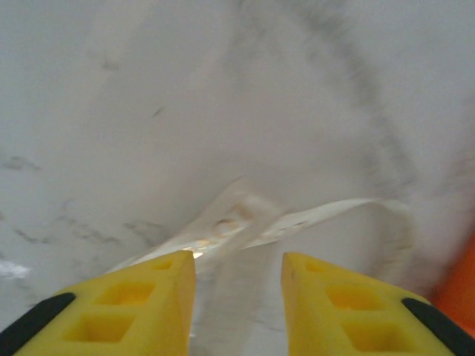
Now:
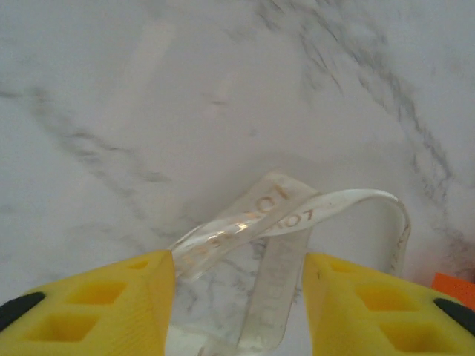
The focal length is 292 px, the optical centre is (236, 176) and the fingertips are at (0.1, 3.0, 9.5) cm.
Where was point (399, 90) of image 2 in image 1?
[359, 69]
